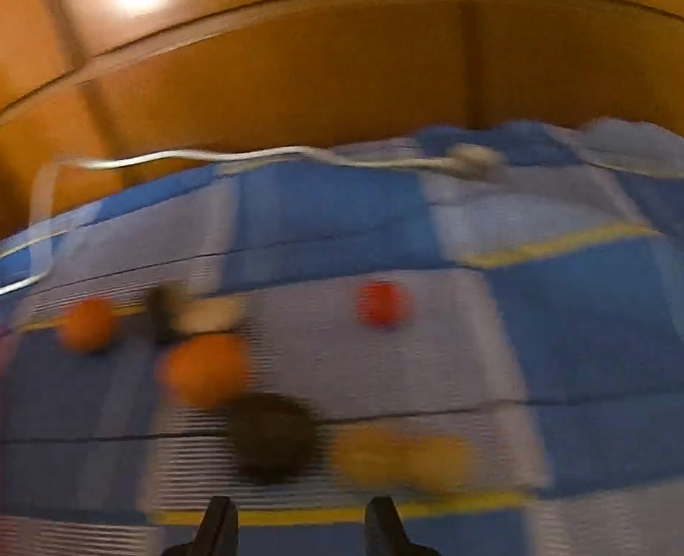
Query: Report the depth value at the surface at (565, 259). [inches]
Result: ~10.2 inches
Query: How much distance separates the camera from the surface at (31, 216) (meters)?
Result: ~0.489 meters
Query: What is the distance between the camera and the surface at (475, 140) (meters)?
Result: ~0.435 meters
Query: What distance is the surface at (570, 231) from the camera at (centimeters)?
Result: ~26.2 centimeters
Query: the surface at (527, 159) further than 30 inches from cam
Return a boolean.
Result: False
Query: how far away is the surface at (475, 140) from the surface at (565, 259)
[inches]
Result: ~8.6 inches
